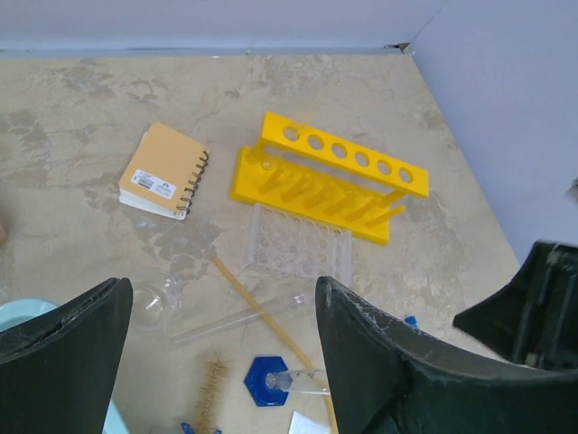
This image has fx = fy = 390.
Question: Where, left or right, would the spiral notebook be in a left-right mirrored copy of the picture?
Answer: right

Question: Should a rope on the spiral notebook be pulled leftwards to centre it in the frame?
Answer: no

